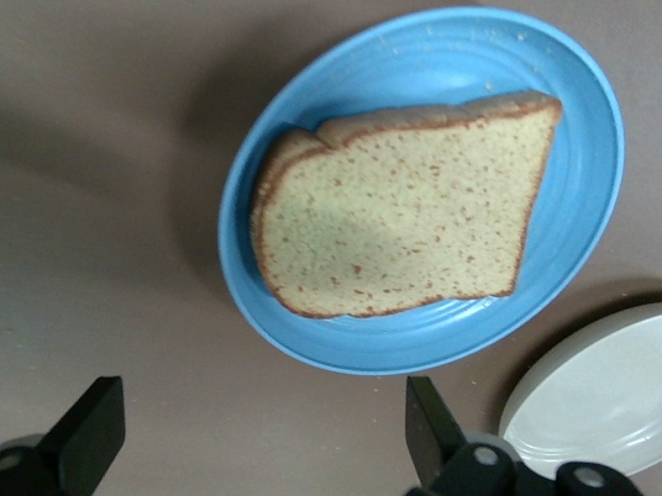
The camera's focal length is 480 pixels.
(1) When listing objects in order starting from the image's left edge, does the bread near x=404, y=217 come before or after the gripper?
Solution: after
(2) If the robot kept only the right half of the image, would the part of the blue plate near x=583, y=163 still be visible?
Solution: yes
